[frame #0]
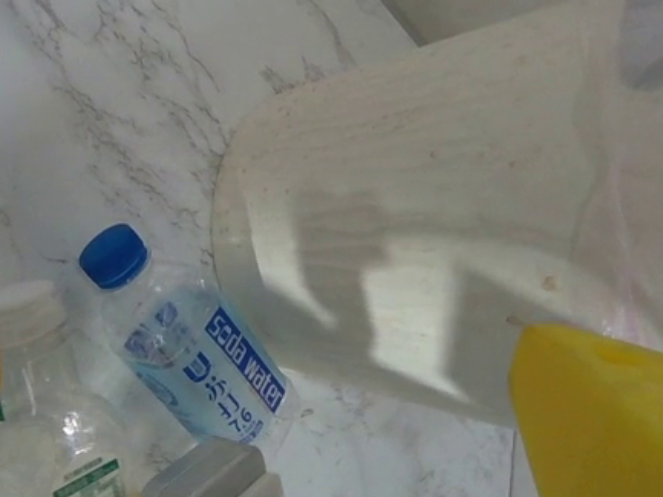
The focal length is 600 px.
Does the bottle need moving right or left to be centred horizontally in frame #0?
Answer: right
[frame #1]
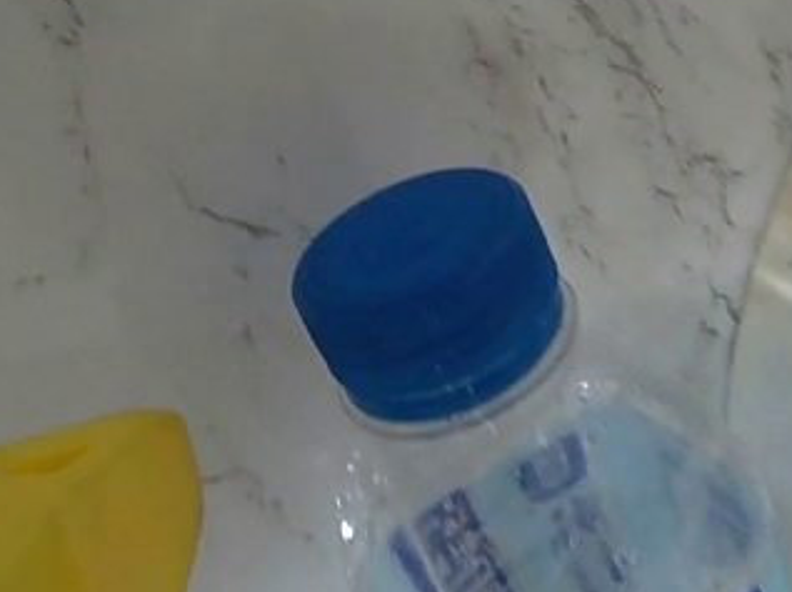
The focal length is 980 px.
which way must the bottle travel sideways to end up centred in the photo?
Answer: left
